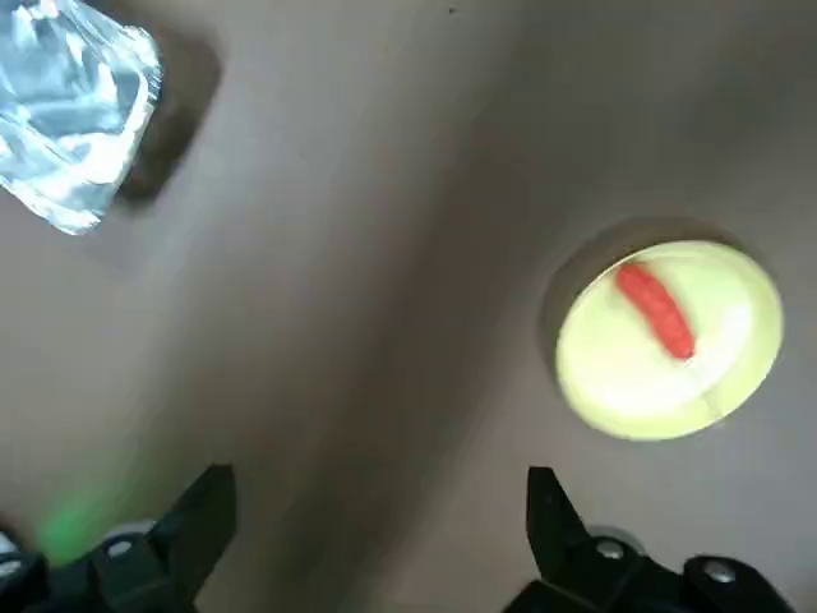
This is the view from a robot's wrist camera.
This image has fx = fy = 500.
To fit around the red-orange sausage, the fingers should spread 1.1 inches.
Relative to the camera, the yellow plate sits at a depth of 17.8 inches.
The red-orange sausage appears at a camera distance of 15.6 inches.
